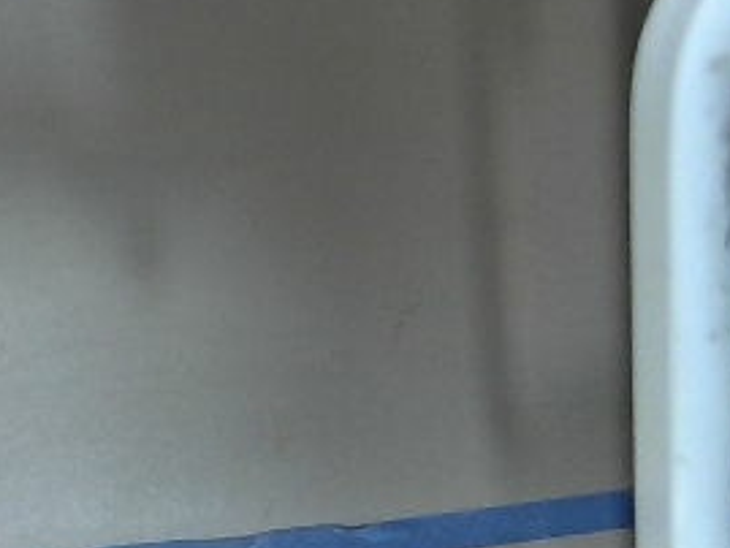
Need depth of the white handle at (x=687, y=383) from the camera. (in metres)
0.16m
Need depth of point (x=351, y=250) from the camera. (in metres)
0.28m
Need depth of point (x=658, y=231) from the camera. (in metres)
0.16m
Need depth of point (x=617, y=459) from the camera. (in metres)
0.30m
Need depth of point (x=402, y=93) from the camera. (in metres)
0.27m
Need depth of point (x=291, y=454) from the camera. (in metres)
0.29m
